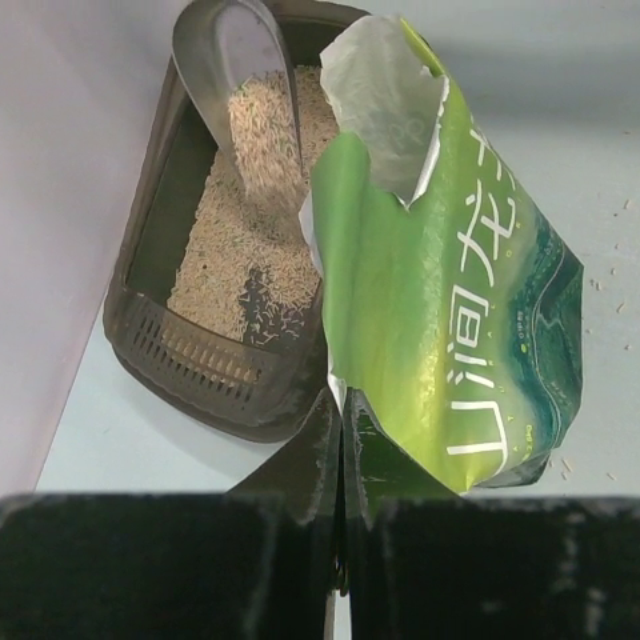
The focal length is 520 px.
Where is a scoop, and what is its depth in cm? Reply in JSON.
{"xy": [227, 40], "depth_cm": 35.7}
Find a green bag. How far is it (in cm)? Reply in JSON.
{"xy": [452, 283], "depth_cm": 20.2}
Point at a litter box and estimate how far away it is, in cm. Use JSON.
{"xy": [251, 392], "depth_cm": 40.9}
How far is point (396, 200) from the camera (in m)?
0.18
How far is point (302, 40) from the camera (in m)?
0.45
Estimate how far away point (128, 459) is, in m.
0.56
